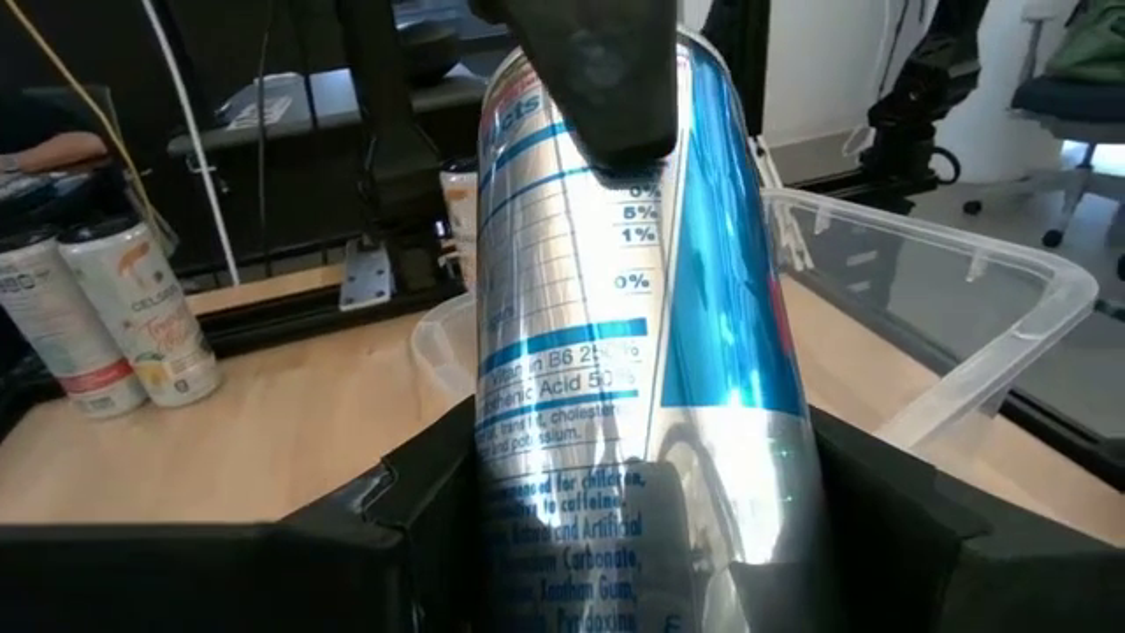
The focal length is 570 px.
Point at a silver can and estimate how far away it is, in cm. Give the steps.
Position in the image: (115, 257)
Endpoints: (94, 224), (198, 398)
Size in the image = sqrt((198 - 94)**2 + (398 - 224)**2) = 203 px
Real size ~ 15.7 cm
Distance = focal length * real size / size in the image = 570 * 15.7 / 203 = 44.1 cm
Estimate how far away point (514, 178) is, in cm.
9.3
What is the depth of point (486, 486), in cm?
8.0
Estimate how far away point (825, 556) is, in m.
0.07
